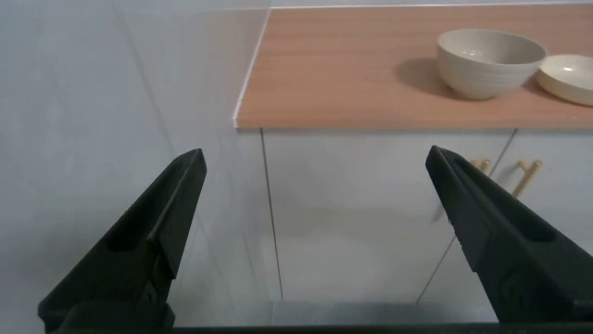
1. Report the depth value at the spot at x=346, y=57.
Roughly 564 mm from the viewpoint.
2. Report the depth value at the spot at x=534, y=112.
Roughly 415 mm from the viewpoint.
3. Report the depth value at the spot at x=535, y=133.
Roughly 418 mm from the viewpoint.
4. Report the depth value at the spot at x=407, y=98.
Roughly 443 mm from the viewpoint.
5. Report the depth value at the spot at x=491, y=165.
Roughly 463 mm from the viewpoint.
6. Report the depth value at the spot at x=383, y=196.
Roughly 517 mm from the viewpoint.
